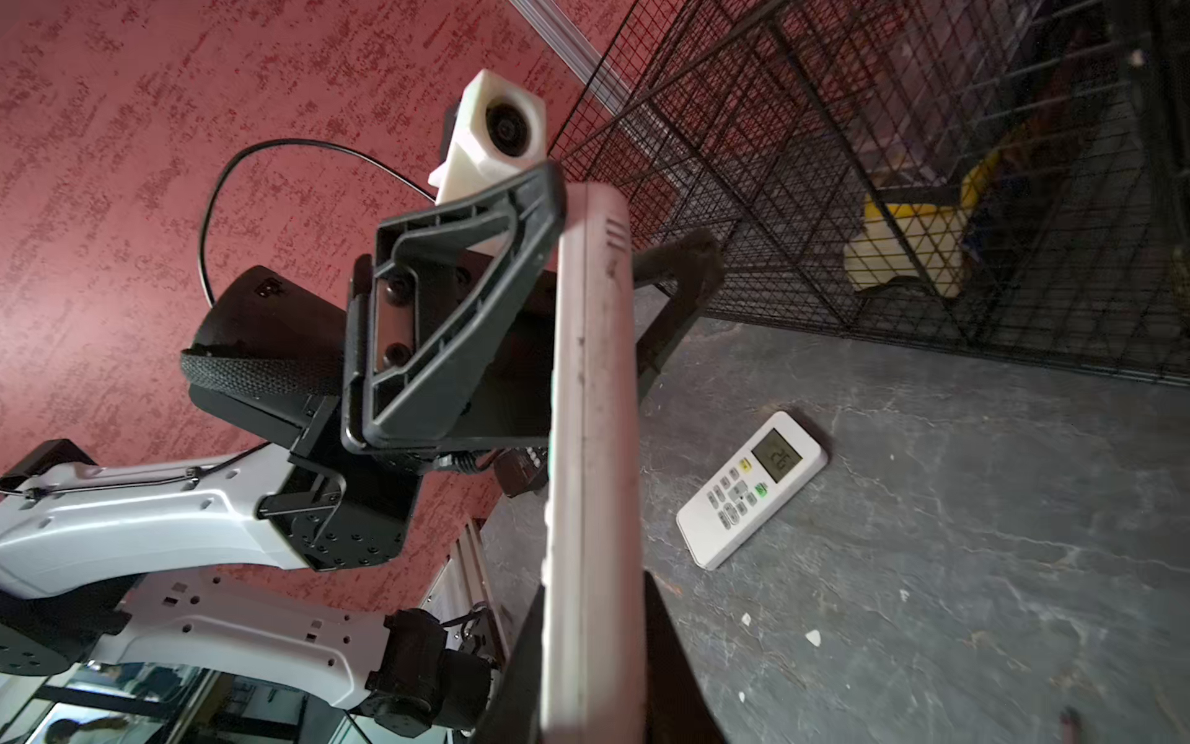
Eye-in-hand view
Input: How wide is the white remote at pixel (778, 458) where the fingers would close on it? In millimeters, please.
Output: It's about 53 mm across.
